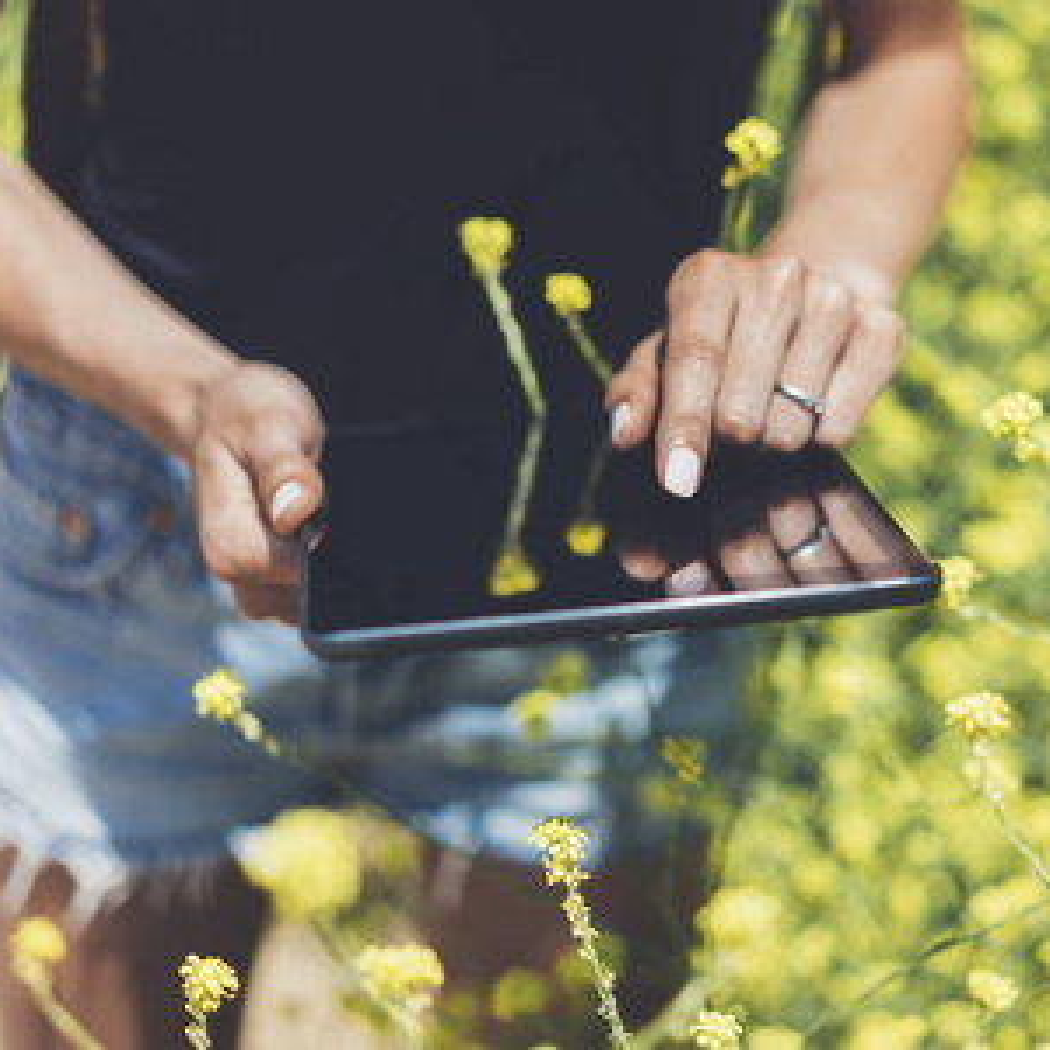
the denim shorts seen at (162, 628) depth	96.0 cm
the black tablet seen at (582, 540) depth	83.7 cm
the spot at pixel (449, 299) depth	95.7 cm
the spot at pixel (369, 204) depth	93.6 cm
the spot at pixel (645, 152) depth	95.7 cm
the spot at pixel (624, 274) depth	96.2 cm
